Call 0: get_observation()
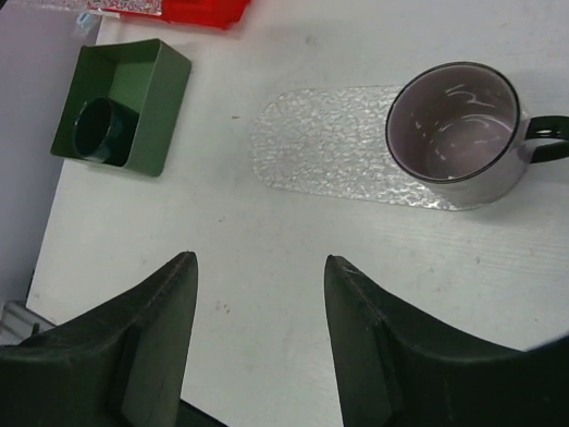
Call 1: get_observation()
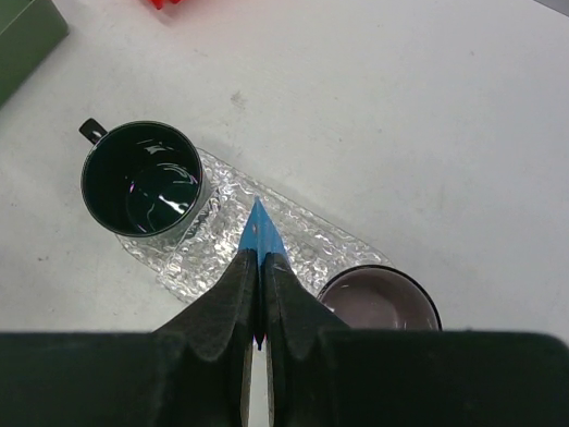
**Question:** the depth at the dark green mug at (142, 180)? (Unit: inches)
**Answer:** approx. 15.1 inches

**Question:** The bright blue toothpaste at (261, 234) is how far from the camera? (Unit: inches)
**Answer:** approx. 5.3 inches

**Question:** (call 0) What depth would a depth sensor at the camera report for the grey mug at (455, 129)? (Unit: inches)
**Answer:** approx. 14.5 inches

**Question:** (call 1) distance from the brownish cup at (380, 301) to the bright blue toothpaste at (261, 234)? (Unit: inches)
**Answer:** approx. 10.0 inches

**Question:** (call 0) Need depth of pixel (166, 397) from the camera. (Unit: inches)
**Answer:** approx. 4.0 inches

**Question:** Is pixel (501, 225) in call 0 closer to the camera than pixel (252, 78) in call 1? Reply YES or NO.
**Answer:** YES

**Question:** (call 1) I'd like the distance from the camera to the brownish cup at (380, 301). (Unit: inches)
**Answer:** approx. 14.3 inches

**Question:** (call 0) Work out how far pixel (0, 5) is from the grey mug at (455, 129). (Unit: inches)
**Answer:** approx. 14.9 inches

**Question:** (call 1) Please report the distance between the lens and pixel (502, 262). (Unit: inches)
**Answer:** approx. 15.5 inches

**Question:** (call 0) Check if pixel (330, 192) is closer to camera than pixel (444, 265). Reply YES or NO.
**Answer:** NO

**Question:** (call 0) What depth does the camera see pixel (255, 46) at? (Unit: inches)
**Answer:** approx. 21.3 inches

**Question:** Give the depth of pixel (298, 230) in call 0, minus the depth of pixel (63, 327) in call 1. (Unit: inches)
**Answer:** 3.4 inches

